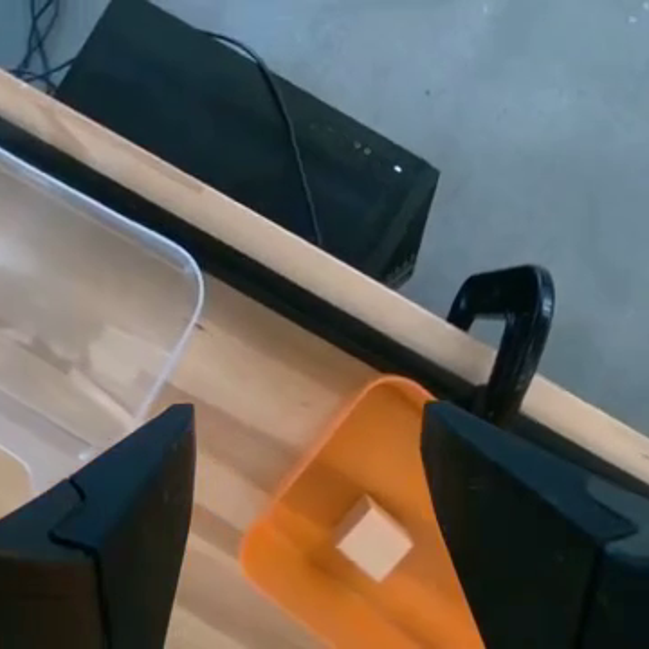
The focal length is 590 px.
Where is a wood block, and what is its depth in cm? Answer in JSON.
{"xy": [375, 543], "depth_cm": 33.4}
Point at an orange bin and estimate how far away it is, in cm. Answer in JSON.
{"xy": [406, 610], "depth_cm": 34.9}
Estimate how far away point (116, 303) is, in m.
0.358
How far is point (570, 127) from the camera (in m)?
1.173
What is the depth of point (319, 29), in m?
1.198
